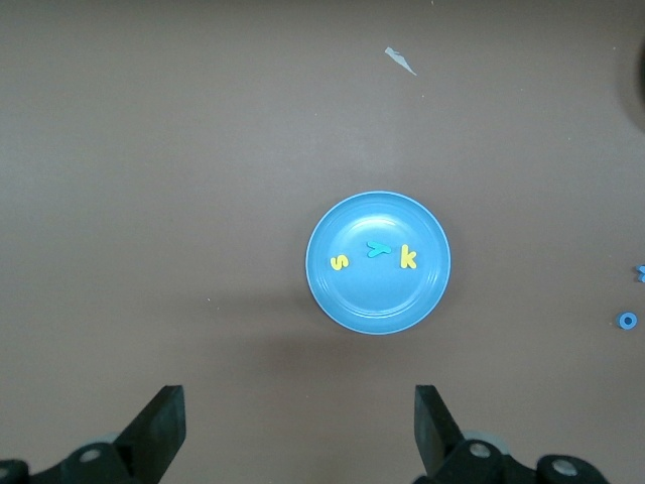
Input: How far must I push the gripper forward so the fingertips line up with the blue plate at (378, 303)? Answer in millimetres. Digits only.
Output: 386
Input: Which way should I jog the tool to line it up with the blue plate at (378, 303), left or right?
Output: right
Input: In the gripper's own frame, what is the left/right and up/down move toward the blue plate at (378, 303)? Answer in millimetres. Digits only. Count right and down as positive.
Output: (84, 52)
